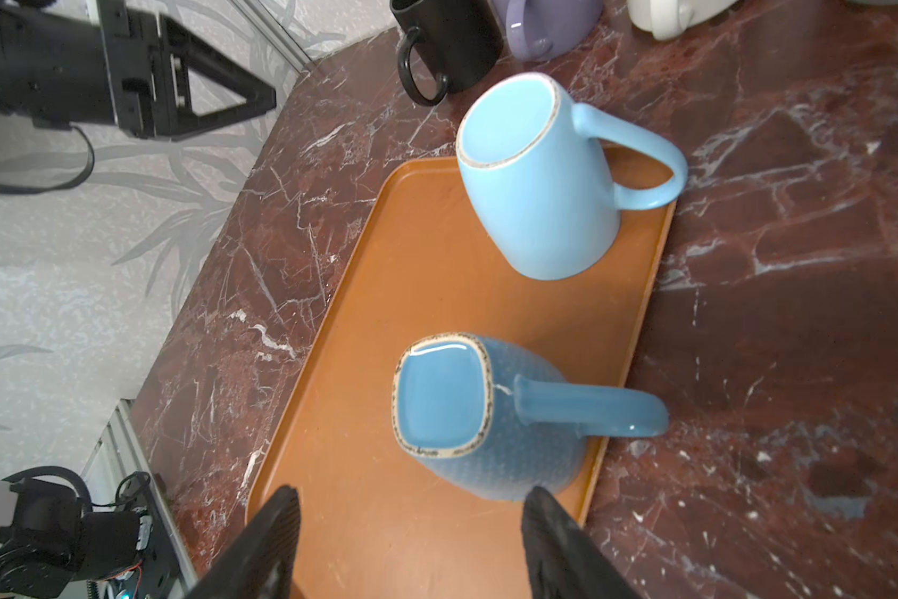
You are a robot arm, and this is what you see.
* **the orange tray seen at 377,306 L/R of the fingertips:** left
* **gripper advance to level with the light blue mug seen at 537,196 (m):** 0.130
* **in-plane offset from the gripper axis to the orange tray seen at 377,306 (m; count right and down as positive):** (-0.023, 0.078)
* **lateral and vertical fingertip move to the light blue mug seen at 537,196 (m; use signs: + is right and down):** (0.072, -0.046)
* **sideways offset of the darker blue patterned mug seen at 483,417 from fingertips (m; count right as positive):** 0.032
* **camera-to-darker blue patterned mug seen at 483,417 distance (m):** 0.141
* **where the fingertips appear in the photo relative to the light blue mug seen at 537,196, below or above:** below
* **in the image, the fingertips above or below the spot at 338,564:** above
